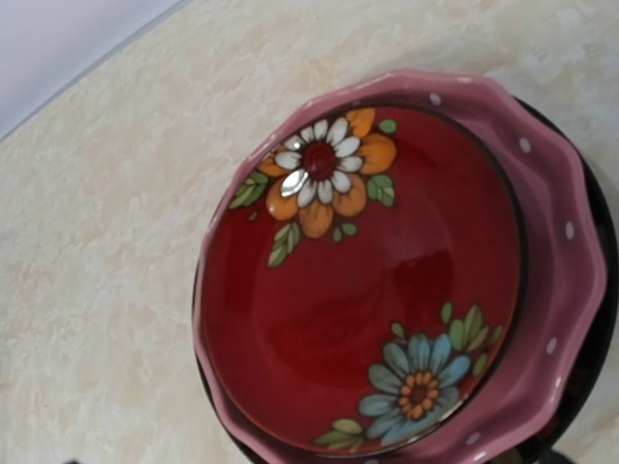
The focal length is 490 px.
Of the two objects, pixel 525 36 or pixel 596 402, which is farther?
pixel 525 36

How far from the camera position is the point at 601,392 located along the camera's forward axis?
0.662 feet

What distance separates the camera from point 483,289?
0.590 feet

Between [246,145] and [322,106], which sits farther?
[246,145]

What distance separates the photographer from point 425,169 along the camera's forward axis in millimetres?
210

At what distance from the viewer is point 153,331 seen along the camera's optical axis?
1.146 ft

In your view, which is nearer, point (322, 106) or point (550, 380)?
point (550, 380)

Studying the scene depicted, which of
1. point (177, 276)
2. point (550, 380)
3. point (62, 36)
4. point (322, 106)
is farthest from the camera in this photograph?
point (62, 36)

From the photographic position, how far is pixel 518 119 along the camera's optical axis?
0.631ft

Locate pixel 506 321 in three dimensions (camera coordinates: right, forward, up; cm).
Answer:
(7.2, 16.6, -3.2)

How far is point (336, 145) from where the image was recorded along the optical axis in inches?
9.51

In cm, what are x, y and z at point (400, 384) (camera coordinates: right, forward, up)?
(3.8, 18.8, -6.0)

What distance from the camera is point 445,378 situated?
17.6 centimetres

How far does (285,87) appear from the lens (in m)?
0.354

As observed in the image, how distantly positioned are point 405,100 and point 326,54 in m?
0.132

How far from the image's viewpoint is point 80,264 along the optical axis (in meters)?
0.418

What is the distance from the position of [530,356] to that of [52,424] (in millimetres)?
386

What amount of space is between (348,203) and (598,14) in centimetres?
19.2

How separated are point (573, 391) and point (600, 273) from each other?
1.91 inches

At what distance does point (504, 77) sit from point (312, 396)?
0.208 m

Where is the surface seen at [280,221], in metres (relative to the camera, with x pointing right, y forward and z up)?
(-0.013, 0.251, 0.005)

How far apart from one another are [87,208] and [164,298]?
0.148 metres

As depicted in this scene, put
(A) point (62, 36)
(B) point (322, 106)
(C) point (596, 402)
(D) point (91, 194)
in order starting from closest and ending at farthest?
(C) point (596, 402) → (B) point (322, 106) → (D) point (91, 194) → (A) point (62, 36)
